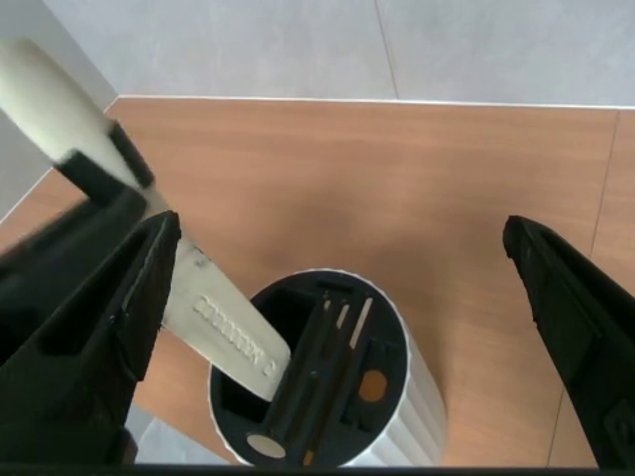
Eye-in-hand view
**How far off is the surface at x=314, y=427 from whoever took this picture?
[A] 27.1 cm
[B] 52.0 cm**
A

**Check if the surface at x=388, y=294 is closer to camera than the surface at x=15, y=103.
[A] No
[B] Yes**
A

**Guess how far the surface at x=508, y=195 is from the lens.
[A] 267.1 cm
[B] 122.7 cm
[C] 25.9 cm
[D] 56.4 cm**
D

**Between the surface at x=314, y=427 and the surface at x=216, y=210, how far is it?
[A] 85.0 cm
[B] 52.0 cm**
B

